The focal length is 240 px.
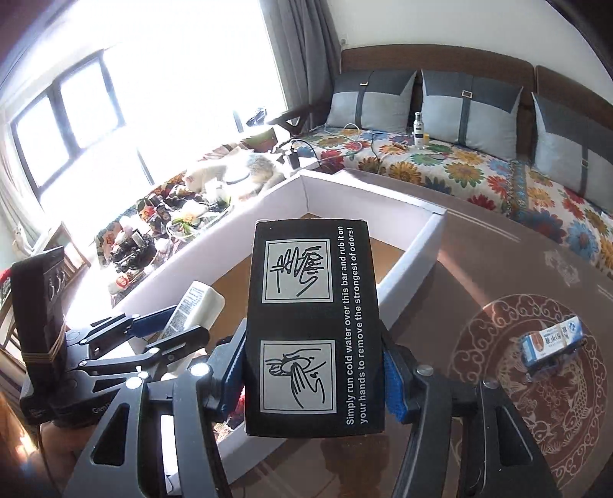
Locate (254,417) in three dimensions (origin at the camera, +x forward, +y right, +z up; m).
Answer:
(0.079, -0.023, -0.062)

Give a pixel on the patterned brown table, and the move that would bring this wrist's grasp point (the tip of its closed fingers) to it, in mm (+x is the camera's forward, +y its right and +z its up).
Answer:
(498, 268), offset (187, 326, 27)

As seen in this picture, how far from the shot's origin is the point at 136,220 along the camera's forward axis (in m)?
0.796

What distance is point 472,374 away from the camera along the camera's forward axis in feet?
0.720

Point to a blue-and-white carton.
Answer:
(552, 343)

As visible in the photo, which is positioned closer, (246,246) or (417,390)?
(417,390)

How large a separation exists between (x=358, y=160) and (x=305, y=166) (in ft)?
0.778

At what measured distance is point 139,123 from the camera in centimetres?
183.2

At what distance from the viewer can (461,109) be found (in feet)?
2.501

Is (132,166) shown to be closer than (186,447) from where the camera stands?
No

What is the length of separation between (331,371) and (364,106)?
1.434 meters

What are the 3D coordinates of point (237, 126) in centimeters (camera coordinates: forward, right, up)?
(276.5, -101.5, 189.7)

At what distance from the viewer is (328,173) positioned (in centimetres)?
85.5

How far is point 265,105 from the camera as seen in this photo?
1.505m

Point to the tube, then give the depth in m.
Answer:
[195,306], 0.186 m

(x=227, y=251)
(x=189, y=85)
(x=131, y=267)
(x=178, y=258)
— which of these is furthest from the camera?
(x=189, y=85)

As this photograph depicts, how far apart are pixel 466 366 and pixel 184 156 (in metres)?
3.242

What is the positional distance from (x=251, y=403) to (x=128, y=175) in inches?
122.84

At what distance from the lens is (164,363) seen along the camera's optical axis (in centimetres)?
13.1

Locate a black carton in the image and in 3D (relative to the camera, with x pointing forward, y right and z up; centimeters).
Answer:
(312, 321), at (9.7, 0.1, -2.5)

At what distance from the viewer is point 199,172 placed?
0.847 metres
